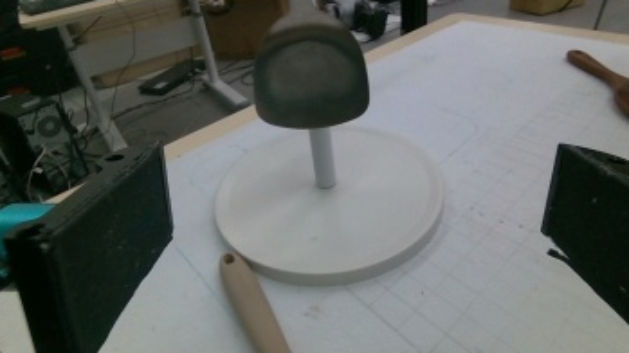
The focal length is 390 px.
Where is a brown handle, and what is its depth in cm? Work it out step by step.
Pixel: (244, 292)
Edge pixels: (238, 312), (265, 299)
Size in the image = sqrt((265 - 238)**2 + (312 - 299)**2) = 30 px
Real size ~ 2.0 cm
Depth = focal length * real size / size in the image = 390 * 2.0 / 30 = 26.0 cm
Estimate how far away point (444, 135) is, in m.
0.427
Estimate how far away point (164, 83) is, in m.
2.234
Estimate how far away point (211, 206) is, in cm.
37.1
